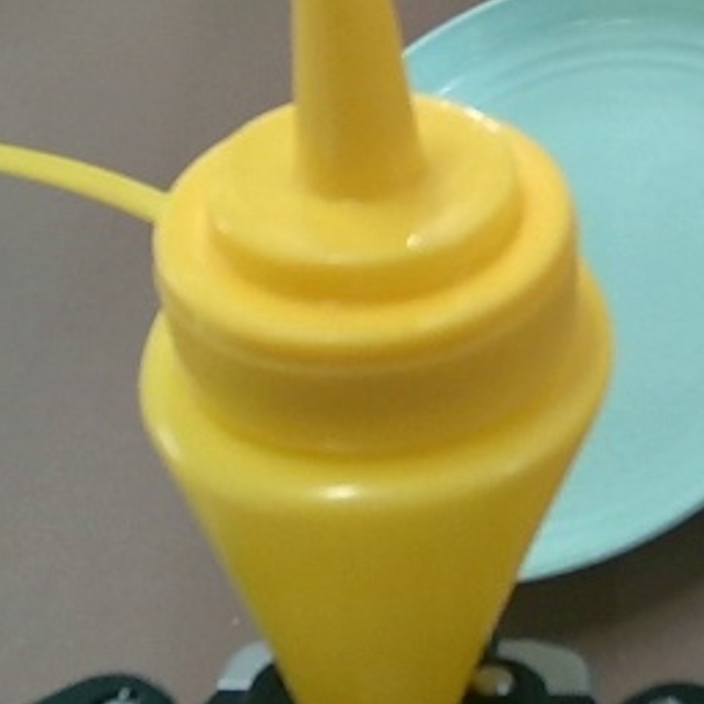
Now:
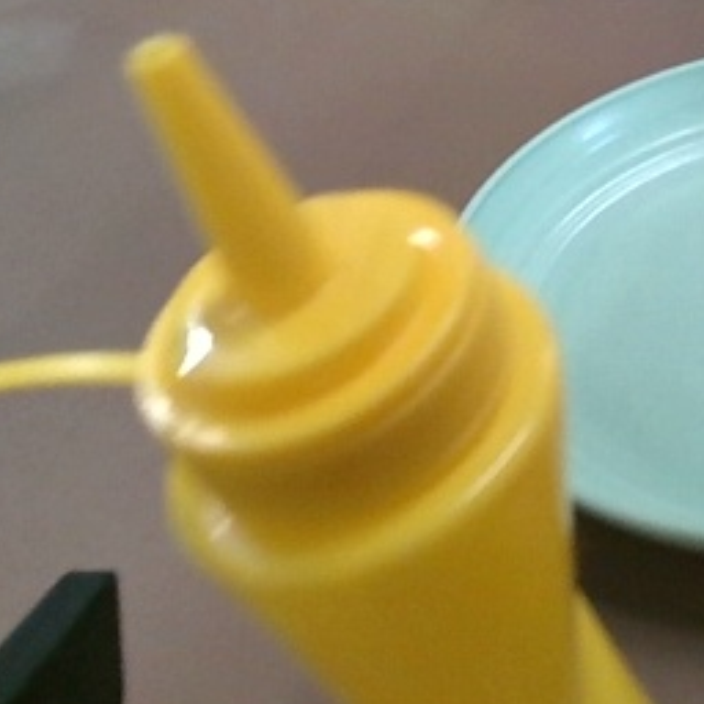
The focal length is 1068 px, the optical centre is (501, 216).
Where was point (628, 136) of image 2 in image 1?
hidden
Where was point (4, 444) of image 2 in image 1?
out of view
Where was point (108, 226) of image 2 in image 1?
out of view
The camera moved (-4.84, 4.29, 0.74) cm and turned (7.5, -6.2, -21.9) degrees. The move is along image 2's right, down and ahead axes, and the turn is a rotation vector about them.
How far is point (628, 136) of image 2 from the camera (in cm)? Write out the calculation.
In image 1: hidden, so can't triangulate
Estimated depth ≈ 35.7 cm
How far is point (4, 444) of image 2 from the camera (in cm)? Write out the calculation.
In image 1: out of view, so can't triangulate
Estimated depth ≈ 33.9 cm
